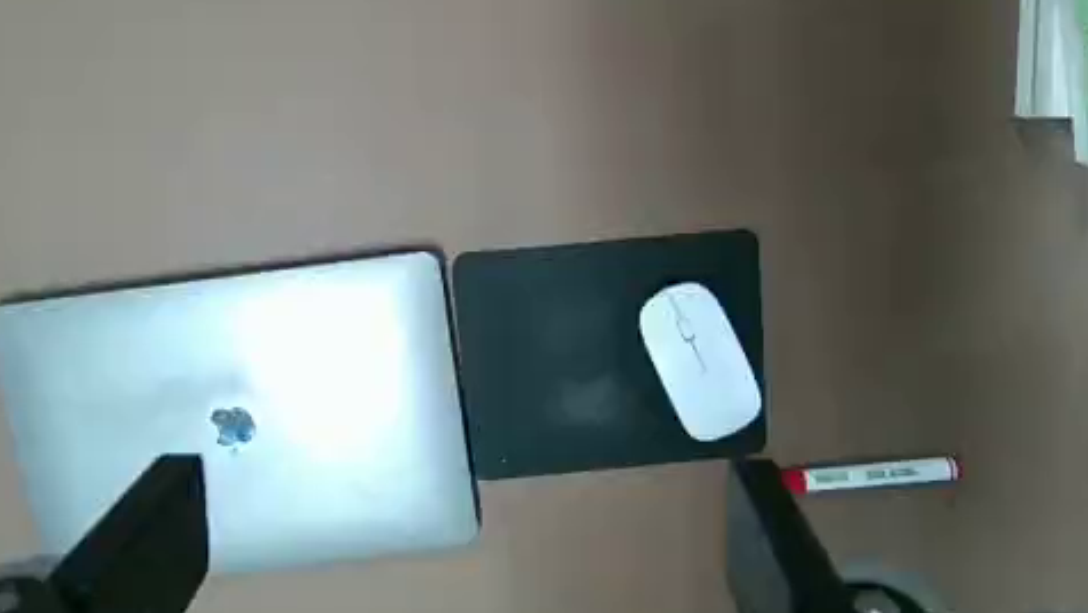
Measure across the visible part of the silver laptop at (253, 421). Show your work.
Real size ≈ 30.5 cm
Opposite edges: (17, 451), (457, 396)
Apparent size = sqrt((457 - 17)^2 + (451 - 396)^2) = 443 px
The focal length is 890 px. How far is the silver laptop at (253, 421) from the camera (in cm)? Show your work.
Distance = focal length * real size / apparent size = 890 * 30.5 / 443 = 61.3 cm
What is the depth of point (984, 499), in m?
0.635
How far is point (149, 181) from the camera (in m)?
0.585
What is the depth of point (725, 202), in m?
0.598
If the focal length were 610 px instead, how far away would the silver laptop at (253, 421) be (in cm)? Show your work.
Distance = focal length * real size / apparent size = 610 * 30.5 / 443 = 42.0 cm
